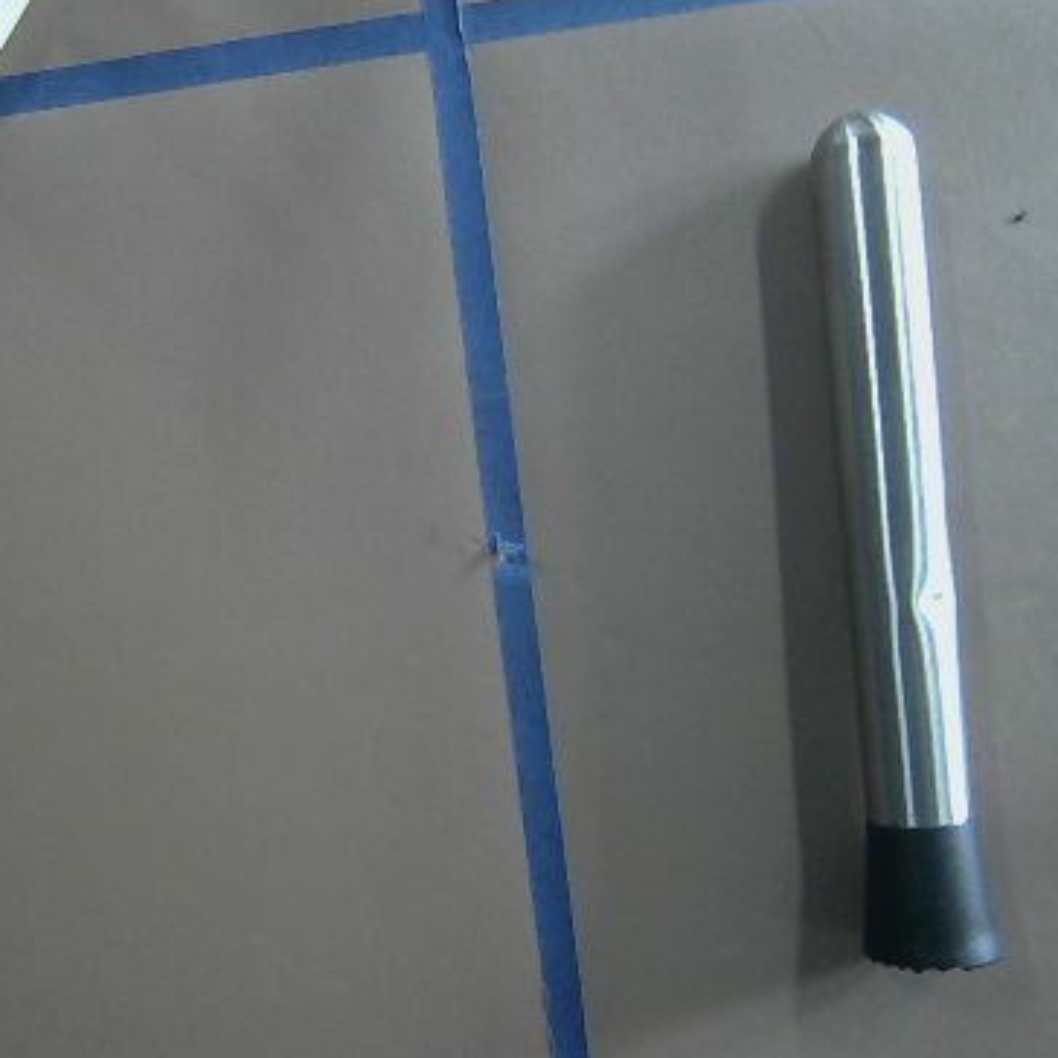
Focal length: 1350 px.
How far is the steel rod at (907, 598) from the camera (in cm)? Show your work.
Actual span ≈ 20.7 cm
Edges: (875, 113), (933, 969)
Span in pixels = sqrt((933 - 875)^2 + (969 - 113)^2) = 858 px
Distance = focal length * actual span / span in pixels = 1350 * 20.7 / 858 = 32.6 cm
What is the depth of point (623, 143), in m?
0.342
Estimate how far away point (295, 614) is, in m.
0.355
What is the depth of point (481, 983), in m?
0.360
